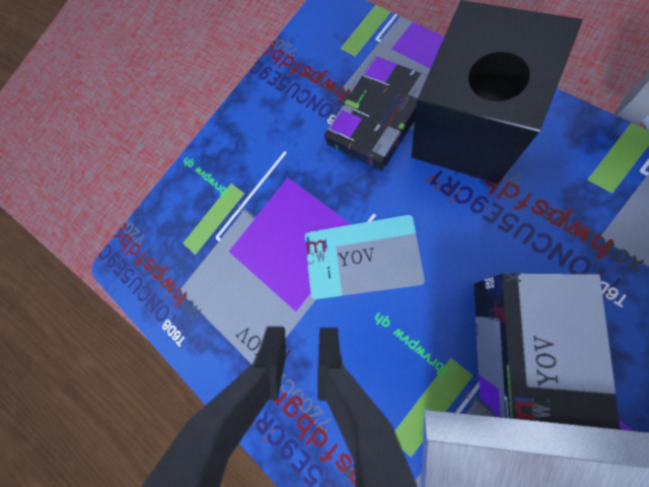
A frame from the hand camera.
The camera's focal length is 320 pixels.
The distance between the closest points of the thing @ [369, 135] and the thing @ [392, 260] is 3.9 centimeters.
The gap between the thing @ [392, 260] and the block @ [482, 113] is 4.5 centimeters.
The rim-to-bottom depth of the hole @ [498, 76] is 2.1 centimeters.
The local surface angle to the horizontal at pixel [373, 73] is 0°.
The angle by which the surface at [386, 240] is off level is 0°.
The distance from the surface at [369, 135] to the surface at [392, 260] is 9.8 centimeters.
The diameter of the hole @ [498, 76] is 3.2 centimeters.
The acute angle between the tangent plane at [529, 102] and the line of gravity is 90°.
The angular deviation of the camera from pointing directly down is 17°.
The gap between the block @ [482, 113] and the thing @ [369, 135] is 0.5 centimeters.
